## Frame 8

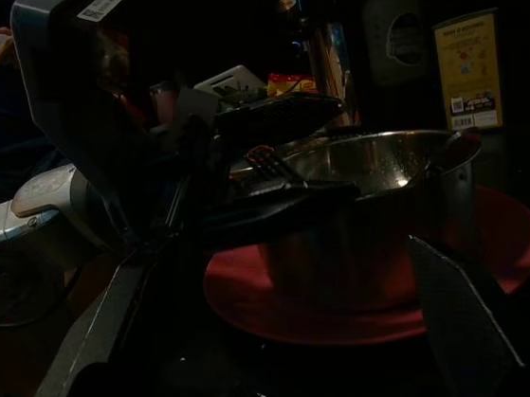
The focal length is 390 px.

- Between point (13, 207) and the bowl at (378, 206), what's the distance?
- About 207 mm, straight-line.
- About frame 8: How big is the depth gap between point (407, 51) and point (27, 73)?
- Depth difference is 351 mm.
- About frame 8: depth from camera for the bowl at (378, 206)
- The depth is 177 mm.
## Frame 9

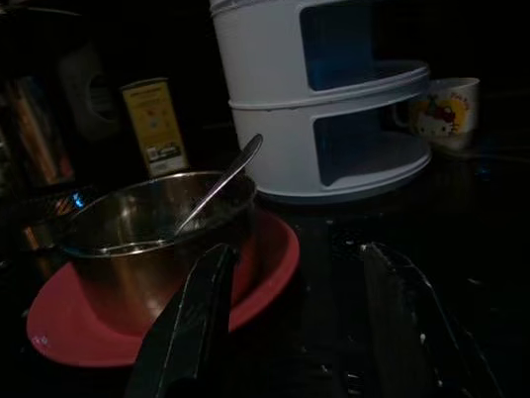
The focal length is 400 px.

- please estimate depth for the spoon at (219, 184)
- Maybe 339 mm.
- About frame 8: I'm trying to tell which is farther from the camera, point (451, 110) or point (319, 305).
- The more distant is point (451, 110).
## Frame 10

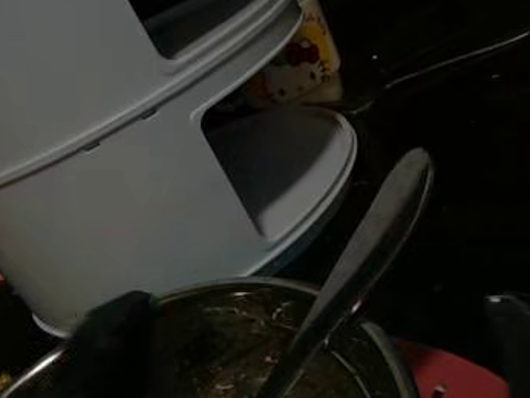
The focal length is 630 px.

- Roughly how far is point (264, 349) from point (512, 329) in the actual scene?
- I'd say 99 mm.
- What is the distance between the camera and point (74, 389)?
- 77 mm.
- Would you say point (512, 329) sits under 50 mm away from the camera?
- nope
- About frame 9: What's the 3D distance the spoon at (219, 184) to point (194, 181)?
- I'd say 40 mm.
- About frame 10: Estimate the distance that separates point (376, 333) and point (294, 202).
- My estimate is 212 mm.
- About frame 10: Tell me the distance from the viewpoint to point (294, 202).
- About 349 mm.
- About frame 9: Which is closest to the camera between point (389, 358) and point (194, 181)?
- Point (389, 358) is in front.
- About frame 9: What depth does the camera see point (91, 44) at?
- It's about 562 mm away.
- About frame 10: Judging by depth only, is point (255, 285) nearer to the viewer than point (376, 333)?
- nope
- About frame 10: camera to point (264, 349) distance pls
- Around 185 mm.
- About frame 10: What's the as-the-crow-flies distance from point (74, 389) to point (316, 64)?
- Roughly 428 mm in a straight line.
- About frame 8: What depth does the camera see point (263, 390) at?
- About 180 mm from the camera.
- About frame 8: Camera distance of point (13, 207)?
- Its depth is about 225 mm.
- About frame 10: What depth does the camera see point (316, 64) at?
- Roughly 481 mm.
